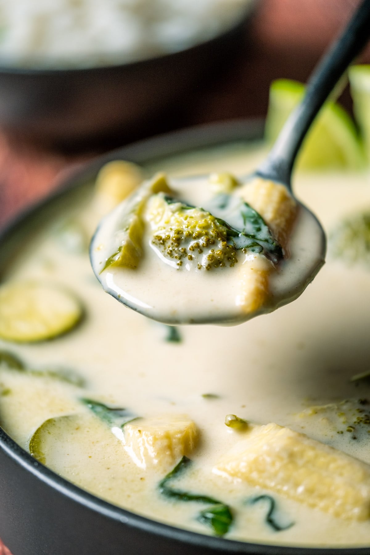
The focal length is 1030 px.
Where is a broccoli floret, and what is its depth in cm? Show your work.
Pixel: (190, 234)
Edges: (147, 208), (236, 262)
Span in the image = √((236 − 147)² + (262 − 208)²) = 104 px
True span ≈ 2.3 cm
Depth = focal length × true span ÷ span in the image = 1030 × 2.3 ÷ 104 = 22.8 cm
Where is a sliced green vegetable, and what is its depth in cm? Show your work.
Pixel: (133, 224)
Edges: (101, 272), (158, 174)
Span in the image = √((158 − 101)² + (272 − 174)²) = 113 px
True span ≈ 2.6 cm
Depth = focal length × true span ÷ span in the image = 1030 × 2.6 ÷ 113 = 23.7 cm
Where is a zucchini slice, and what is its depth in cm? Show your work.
Pixel: (52, 436)
Edges: (32, 455), (80, 414)
Span in the image = √((80 − 32)² + (455 − 414)²) = 63 px
True span ≈ 1.4 cm
Depth = focal length × true span ÷ span in the image = 1030 × 1.4 ÷ 63 = 22.9 cm
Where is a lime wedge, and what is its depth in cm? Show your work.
Pixel: (322, 134)
Edges: (269, 93), (360, 165)
Span in the image = √((360 − 269)² + (165 − 93)²) = 116 px
True span ≈ 3.7 cm
Depth = focal length × true span ÷ span in the image = 1030 × 3.7 ÷ 116 = 32.9 cm
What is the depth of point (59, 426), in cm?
23.0
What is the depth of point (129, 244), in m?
0.229
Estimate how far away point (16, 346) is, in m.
0.258
